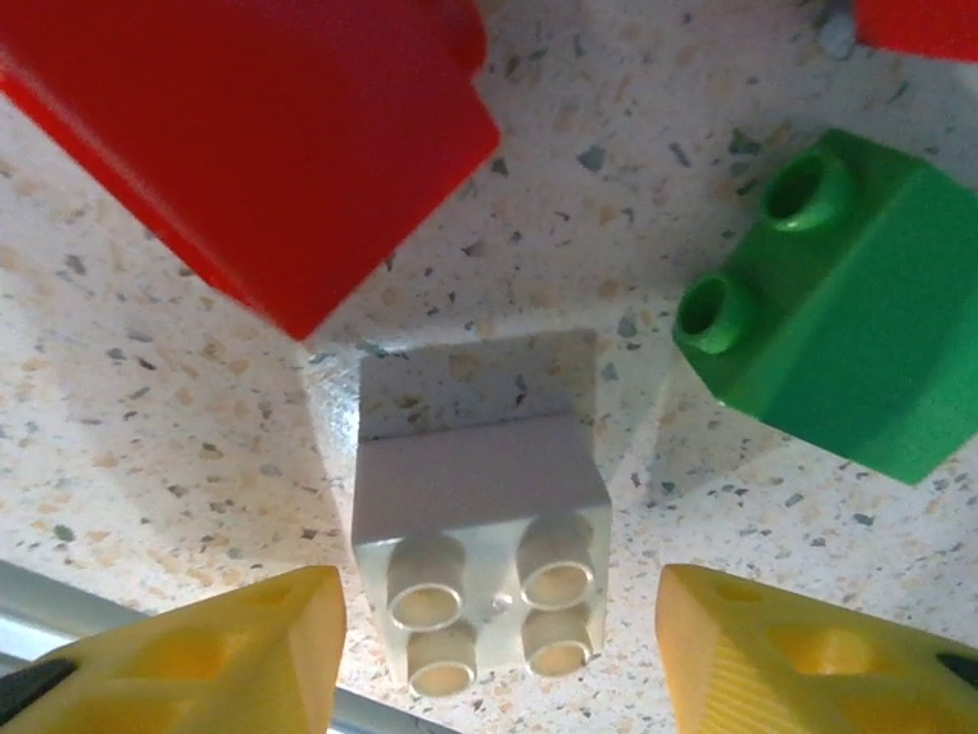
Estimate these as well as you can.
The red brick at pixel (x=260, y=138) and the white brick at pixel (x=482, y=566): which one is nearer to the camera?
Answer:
The red brick.
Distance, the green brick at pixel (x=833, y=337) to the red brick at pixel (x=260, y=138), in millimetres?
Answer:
About 62 mm.
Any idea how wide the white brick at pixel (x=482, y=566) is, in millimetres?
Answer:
About 31 mm.
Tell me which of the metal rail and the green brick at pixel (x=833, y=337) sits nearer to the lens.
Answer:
The green brick.
